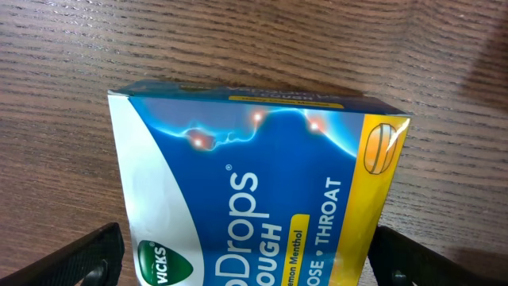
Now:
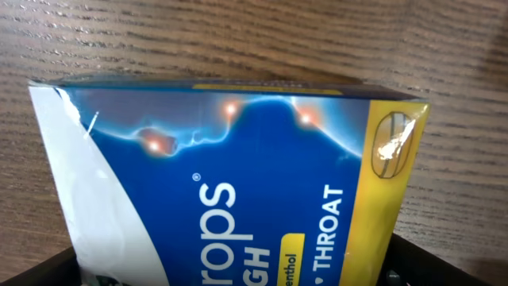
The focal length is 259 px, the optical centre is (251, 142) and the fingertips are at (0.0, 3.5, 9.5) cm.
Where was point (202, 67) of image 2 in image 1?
[230, 77]
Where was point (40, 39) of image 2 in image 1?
[100, 50]
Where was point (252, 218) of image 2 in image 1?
[270, 200]
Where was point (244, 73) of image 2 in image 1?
[264, 83]
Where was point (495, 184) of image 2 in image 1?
[475, 184]
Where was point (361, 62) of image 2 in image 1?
[363, 77]
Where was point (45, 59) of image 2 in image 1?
[103, 67]
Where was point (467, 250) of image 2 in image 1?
[449, 240]
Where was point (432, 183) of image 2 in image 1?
[421, 181]
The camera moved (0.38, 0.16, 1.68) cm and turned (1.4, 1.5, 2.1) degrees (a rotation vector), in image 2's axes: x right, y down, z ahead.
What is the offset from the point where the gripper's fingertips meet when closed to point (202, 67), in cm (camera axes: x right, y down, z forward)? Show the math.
Match in image 1: (230, 77)
Lens distortion: small
Corrected for the turn = (230, 77) rotated by (-1.4, -1.5, -2.1) degrees = (221, 84)
Disparity in x = 221 - 202 = 19 px
Pixels from centre = 221 - 251 = -30 px
Depth = (focal length * move right - pixels from centre * move ahead) / disparity = (259 * 0.38 - (-30) * 1.68) / 19 = (98.42 - (-50.4)) / 19 = 148.82 / 19 = 7.8 cm
Right of the camera = (x - centre x) * depth / focal length = (202 - 251) * 7.8 / 259 = -1.5 cm
Down from the camera = (y - centre y) * depth / focal length = (67 - 142) * 7.8 / 259 = -2.3 cm
Offset = (right, down, depth) - fingertips = (-1.5, -2.3, 7.8) - (0.0, 3.5, 9.5) = (-1.5, -5.8, -1.7) cm
Between the fingers? no
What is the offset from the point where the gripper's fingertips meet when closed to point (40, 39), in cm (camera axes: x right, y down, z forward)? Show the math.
Match in image 1: (100, 50)
Lens distortion: small
Corrected for the turn = (100, 50) rotated by (-1.4, -1.5, -2.1) degrees = (89, 61)
Disparity in x = 89 - 40 = 49 px
Pixels from centre = 89 - 251 = -162 px
Depth = (focal length * move right - pixels from centre * move ahead) / disparity = (259 * 0.38 - (-162) * 1.68) / 49 = (98.42 - (-272.16)) / 49 = 370.58 / 49 = 7.6 cm
Right of the camera: about -6.3 cm
Down from the camera: about -3.0 cm
Offset = (right, down, depth) - fingertips = (-6.3, -3.0, 7.6) - (0.0, 3.5, 9.5) = (-6.3, -6.5, -1.9) cm
Between the fingers? no
